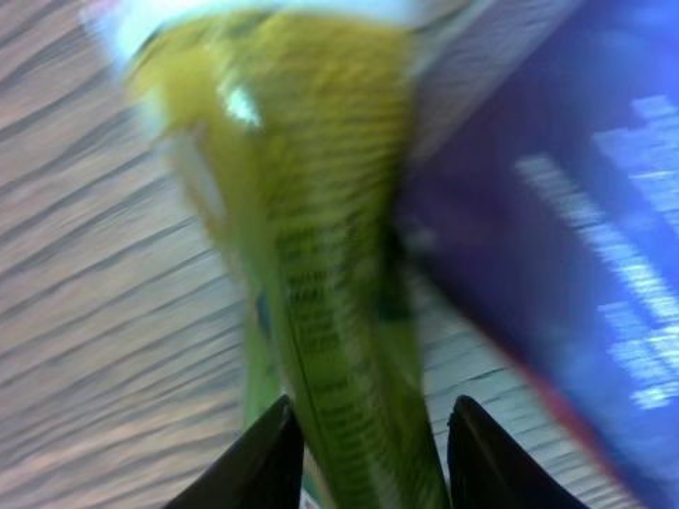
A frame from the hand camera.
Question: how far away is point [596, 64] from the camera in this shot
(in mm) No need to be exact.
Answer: About 106 mm from the camera.

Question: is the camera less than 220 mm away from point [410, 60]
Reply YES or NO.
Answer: YES

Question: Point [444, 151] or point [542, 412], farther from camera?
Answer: I think point [542, 412].

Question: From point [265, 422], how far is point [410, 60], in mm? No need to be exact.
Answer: That's roughly 87 mm.

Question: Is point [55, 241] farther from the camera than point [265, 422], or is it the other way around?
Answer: Point [55, 241] sits farther back.

